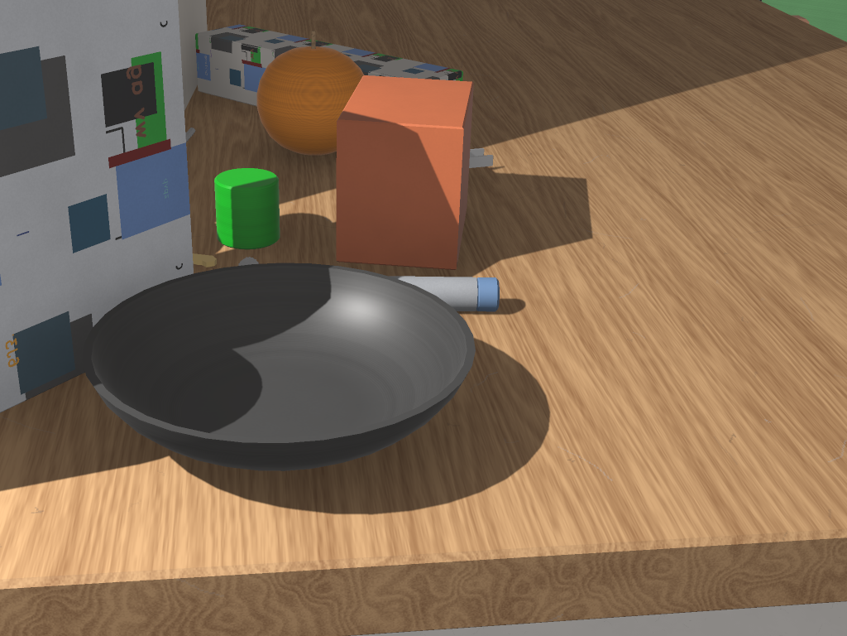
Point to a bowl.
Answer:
[279, 363]

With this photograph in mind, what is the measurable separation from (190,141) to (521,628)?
82.0cm

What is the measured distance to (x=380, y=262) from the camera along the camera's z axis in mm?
540

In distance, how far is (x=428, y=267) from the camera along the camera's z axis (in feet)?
1.771

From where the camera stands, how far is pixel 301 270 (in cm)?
45.9

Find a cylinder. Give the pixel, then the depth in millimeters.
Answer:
(247, 208), 542 millimeters

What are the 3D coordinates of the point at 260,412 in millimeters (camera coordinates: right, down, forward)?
(-58, 34, 408)

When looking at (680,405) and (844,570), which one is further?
(680,405)

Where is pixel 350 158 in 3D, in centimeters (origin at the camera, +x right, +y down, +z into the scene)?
(-3.3, -7.3, 51.9)

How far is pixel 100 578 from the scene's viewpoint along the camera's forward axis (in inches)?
13.03

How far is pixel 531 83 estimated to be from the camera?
2.832 ft

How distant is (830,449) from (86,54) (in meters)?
0.298

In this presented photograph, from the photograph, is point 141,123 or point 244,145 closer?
point 141,123

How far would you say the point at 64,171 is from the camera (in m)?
0.402

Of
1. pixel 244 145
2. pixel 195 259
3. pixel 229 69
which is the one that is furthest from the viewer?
pixel 229 69

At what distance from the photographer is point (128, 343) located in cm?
41.6

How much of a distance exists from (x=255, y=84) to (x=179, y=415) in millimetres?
417

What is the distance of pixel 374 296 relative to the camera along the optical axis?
45.3 cm

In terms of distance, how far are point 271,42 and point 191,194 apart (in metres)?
0.195
